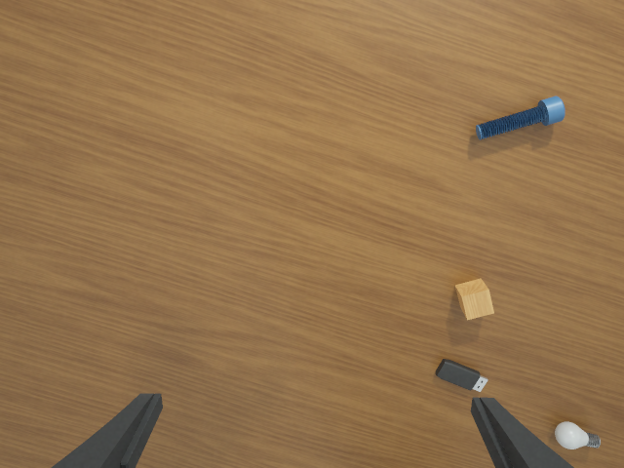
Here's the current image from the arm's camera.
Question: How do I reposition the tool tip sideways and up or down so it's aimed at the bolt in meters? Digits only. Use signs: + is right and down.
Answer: 0.148, -0.042

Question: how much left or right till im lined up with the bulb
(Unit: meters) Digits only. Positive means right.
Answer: 0.229

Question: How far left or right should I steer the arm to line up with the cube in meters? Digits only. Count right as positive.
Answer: 0.126

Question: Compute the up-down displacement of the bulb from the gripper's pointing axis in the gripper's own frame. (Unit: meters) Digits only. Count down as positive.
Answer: 0.232

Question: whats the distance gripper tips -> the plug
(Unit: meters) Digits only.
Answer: 0.343

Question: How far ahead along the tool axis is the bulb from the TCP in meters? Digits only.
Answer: 0.247

